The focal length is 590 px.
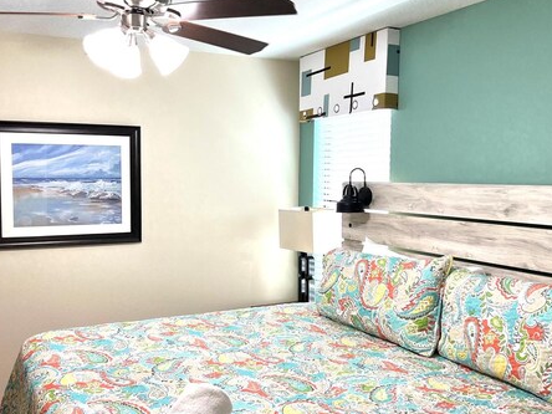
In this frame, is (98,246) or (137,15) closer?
(137,15)

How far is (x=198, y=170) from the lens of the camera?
4157mm

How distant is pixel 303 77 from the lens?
4.28 metres

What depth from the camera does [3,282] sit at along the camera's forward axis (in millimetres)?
3569

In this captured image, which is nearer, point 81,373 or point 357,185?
point 81,373

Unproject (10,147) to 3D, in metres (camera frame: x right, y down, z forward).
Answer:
(-1.61, -0.36, 3.52)

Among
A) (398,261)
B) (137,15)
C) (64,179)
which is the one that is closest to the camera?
(137,15)

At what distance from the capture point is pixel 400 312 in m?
2.71

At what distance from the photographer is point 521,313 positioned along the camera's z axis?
2.26 m

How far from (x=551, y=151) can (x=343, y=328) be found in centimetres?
128

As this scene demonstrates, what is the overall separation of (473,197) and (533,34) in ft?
2.59

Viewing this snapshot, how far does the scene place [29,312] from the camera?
3652mm

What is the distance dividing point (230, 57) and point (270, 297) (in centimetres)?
180

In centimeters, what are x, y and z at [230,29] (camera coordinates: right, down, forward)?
(-27, -104, 347)

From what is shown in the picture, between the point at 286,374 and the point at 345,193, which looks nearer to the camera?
the point at 286,374

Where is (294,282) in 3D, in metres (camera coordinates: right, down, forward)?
(0.14, 0.59, 4.62)

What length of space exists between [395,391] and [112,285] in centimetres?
230

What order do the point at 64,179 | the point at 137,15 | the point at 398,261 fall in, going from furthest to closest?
the point at 64,179 → the point at 398,261 → the point at 137,15

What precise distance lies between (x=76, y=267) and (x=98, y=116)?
995 millimetres

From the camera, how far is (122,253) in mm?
3918

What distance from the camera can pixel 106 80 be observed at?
381cm

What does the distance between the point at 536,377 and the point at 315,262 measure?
2.41 meters

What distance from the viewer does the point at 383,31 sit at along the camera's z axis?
3.50m
